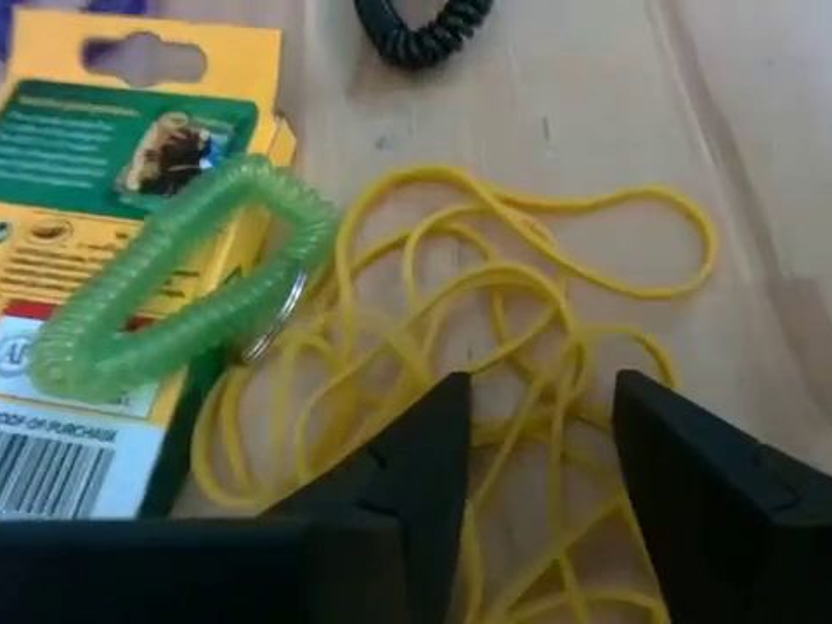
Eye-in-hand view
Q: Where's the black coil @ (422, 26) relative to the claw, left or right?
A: Looks like left.
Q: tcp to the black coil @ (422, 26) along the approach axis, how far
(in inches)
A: The black coil @ (422, 26): 2.3 inches.
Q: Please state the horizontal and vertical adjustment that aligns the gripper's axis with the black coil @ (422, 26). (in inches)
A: The gripper should go 1.2 inches to the left and 2.8 inches up.
